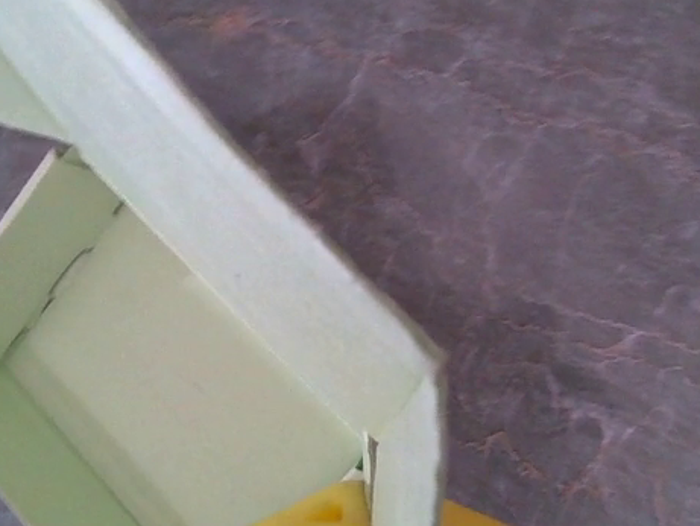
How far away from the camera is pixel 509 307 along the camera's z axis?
20.7cm

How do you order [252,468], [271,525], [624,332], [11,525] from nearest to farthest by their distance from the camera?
[271,525], [624,332], [252,468], [11,525]

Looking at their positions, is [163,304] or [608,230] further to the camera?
[163,304]

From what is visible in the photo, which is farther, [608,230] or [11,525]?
[11,525]

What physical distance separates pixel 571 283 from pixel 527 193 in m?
0.035

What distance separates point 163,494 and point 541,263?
166 millimetres

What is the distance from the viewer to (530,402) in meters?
0.201

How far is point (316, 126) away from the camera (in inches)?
9.20

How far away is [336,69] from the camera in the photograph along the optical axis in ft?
0.769

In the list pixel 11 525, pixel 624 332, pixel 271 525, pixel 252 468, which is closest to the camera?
pixel 271 525

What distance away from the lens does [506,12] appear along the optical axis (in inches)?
8.64

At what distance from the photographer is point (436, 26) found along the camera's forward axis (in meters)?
0.226

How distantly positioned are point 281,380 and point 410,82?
4.77 inches

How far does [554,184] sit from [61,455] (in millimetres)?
213

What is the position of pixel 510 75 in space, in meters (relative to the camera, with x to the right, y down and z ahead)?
(0.059, -0.068, 0.216)

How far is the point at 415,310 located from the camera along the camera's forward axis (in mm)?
215

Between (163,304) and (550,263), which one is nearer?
(550,263)

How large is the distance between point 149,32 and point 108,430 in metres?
0.166

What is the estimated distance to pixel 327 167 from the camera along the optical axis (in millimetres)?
230

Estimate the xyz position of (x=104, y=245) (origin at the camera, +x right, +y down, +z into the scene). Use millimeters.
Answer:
(-98, -7, 241)

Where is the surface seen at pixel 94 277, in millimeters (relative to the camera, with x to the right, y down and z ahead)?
(-102, 6, 241)

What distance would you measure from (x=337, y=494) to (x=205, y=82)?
0.671ft

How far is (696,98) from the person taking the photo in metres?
0.199
